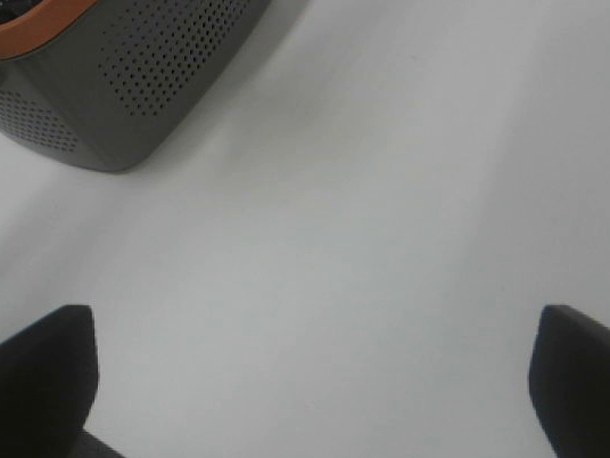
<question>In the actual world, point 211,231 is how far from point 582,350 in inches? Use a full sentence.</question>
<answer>The real-world distance between point 211,231 and point 582,350 is approximately 17.4 in.</answer>
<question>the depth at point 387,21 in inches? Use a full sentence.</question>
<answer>The z-distance from the camera to point 387,21 is 24.6 in.</answer>
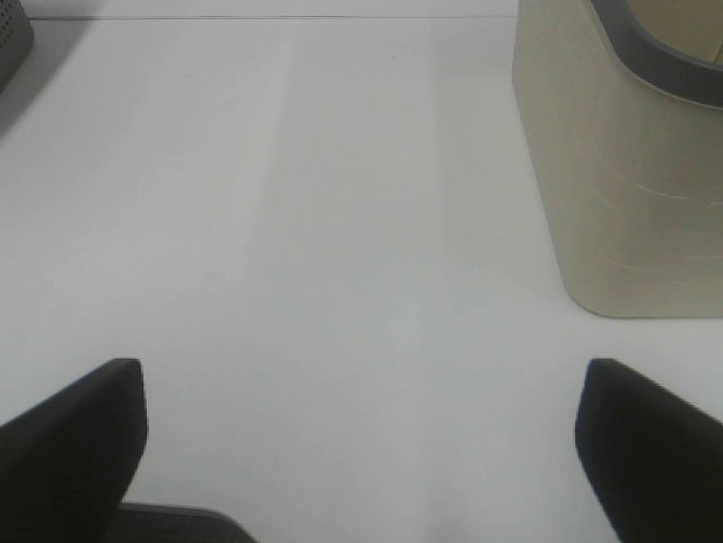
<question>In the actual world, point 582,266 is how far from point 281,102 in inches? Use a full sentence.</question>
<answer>The real-world distance between point 582,266 and point 281,102 is approximately 13.9 in.</answer>
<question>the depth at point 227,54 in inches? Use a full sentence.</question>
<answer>The z-distance from the camera to point 227,54 is 25.9 in.</answer>
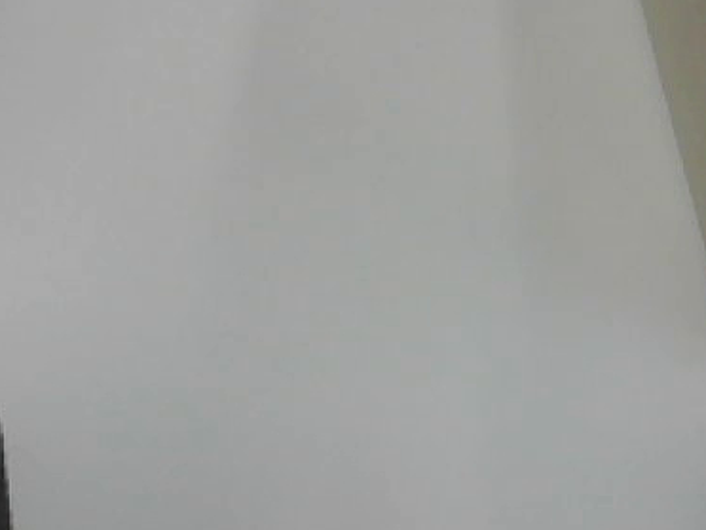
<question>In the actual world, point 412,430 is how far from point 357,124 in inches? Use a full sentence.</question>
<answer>The real-world distance between point 412,430 and point 357,124 is approximately 7.5 in.</answer>
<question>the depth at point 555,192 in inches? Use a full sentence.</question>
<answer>The z-distance from the camera to point 555,192 is 18.6 in.</answer>
